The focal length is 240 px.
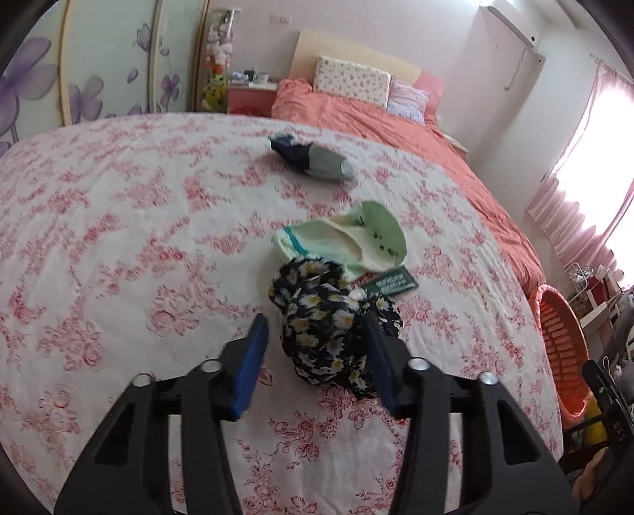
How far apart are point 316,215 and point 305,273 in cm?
11.1

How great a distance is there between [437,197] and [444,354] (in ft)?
0.839

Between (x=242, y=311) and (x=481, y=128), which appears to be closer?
(x=242, y=311)

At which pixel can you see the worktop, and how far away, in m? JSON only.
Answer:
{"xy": [119, 238], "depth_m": 0.152}

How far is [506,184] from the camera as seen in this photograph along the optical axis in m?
2.169

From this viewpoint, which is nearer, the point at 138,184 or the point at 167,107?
the point at 138,184

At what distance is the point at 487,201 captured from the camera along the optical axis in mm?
1166

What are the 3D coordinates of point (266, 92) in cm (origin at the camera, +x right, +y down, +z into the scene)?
(-39.3, -131.0, 157.7)

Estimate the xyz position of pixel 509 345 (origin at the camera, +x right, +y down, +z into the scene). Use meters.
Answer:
(0.204, 0.092, 0.185)

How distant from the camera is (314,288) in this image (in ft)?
0.371

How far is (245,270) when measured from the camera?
0.169m

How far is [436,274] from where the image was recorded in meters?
0.219

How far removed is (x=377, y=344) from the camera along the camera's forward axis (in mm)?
87

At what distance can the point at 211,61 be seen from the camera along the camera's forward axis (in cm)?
142.5

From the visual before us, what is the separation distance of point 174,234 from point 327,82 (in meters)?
2.033

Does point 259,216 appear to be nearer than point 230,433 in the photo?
No

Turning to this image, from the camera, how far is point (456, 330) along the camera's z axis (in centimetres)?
18.2

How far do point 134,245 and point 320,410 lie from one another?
17.7 centimetres
